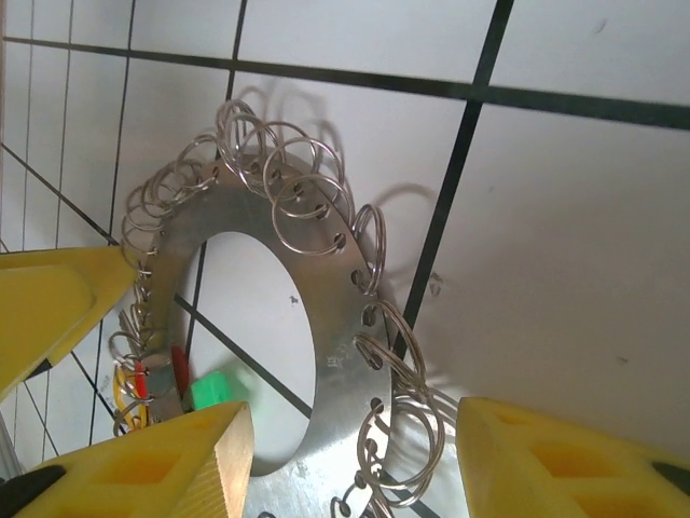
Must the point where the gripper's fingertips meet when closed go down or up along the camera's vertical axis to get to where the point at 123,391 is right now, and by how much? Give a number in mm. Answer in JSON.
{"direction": "down", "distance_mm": 36}

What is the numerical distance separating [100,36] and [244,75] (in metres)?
0.15

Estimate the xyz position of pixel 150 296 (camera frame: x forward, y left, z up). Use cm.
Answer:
(19.5, 9.0, -1.5)

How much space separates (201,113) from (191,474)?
147 mm

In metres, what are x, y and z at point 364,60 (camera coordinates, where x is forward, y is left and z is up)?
(0.115, -0.005, 0.055)

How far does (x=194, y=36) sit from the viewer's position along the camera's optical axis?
17.3cm

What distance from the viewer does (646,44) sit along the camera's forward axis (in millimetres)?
74

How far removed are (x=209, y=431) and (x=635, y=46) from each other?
10.1cm

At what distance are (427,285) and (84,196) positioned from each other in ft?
0.83

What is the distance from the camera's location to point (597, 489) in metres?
0.06

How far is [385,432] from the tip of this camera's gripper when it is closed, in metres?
0.03

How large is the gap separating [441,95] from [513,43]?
0.02m

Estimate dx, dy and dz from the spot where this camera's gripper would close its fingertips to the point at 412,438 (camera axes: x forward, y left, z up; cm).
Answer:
(1.6, -1.5, -1.1)

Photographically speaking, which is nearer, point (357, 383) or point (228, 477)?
point (228, 477)

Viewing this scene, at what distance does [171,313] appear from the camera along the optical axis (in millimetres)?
194

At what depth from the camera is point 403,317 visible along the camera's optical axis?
11.0 centimetres

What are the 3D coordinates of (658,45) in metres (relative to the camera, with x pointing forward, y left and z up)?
(0.072, -0.054, 0.037)

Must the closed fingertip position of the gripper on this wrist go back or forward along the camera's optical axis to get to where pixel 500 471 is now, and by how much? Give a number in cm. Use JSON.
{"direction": "back", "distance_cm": 2.6}

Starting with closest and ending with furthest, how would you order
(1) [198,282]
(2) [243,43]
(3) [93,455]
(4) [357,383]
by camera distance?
1. (3) [93,455]
2. (4) [357,383]
3. (2) [243,43]
4. (1) [198,282]

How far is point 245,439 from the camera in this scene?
0.09m

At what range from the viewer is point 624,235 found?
0.08 metres

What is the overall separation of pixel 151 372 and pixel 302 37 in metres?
0.15

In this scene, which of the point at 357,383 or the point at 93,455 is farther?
the point at 357,383

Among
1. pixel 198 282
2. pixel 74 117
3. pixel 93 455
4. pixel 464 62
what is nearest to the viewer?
pixel 93 455

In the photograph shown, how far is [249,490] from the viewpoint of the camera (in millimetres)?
156

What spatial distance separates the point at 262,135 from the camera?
0.473 ft

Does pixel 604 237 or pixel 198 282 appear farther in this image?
pixel 198 282
